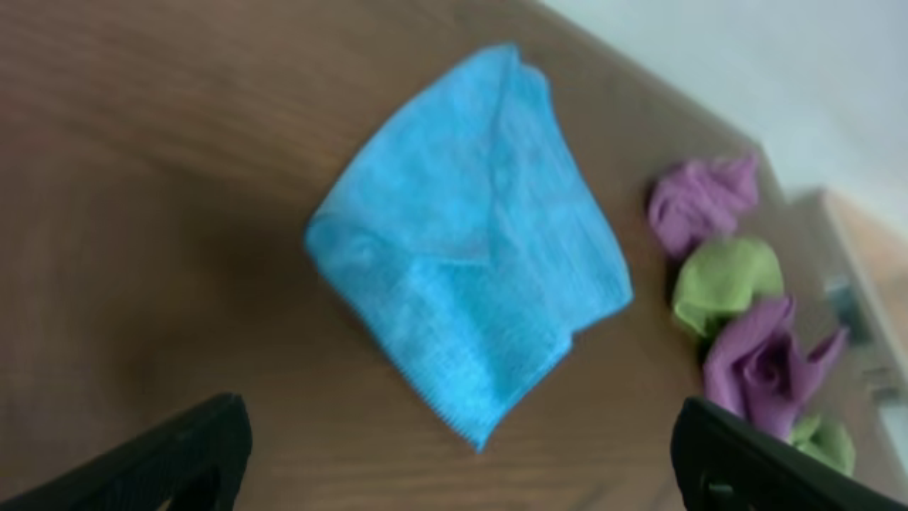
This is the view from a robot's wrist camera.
What does the green cloth located at 729,271 measure lengthwise?
A) 11.7 centimeters B) 20.0 centimeters C) 4.0 centimeters D) 6.8 centimeters

A

With the gripper opened to 18 centimeters, will the green cloth located at 729,271 fit between the fingers?
A) Yes B) No

A

Between the green cloth located at 729,271 and the purple cloth located at 761,376, how far is it?
A) 40.9 centimeters B) 12.3 centimeters C) 22.4 centimeters D) 6.7 centimeters

B

